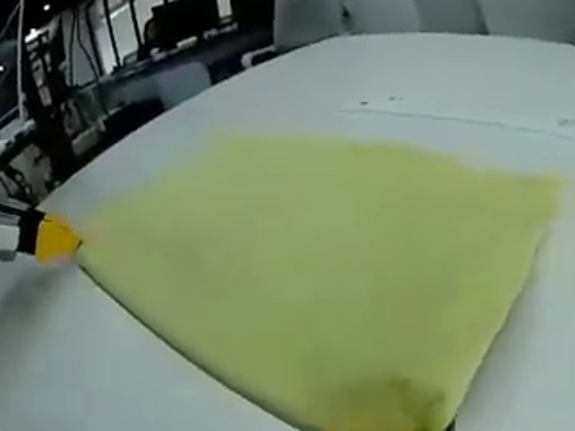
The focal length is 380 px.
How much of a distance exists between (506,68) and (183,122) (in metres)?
0.532

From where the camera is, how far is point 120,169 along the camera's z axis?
525mm

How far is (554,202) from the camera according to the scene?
0.202 metres

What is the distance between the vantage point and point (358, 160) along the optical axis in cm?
30.5

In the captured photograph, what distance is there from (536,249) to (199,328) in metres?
0.195

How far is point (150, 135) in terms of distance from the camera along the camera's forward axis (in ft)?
2.071

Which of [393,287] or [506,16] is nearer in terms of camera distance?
[393,287]

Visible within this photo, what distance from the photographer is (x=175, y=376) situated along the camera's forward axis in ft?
0.598

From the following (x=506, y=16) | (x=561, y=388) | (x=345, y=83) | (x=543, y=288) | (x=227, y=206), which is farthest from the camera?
(x=506, y=16)

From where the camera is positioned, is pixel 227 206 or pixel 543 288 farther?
pixel 227 206

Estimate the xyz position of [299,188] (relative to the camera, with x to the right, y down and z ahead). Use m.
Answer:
(0.009, -0.020, 0.291)

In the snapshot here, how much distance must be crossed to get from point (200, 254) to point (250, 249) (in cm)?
4.0

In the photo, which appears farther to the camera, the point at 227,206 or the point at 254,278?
the point at 227,206

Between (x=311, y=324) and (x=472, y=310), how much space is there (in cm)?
7.5

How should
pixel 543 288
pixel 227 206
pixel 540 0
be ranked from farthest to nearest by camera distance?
pixel 540 0
pixel 227 206
pixel 543 288

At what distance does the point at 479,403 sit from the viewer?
120 mm

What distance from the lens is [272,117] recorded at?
1.605 ft

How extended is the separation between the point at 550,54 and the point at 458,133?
0.483 m

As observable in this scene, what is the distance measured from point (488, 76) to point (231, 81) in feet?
1.802

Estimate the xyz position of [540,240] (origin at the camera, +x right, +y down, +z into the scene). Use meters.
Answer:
(0.141, 0.012, 0.178)

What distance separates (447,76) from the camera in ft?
1.601

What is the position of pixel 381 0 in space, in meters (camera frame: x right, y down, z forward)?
(0.486, -1.425, 2.157)

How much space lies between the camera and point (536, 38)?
1.845 metres
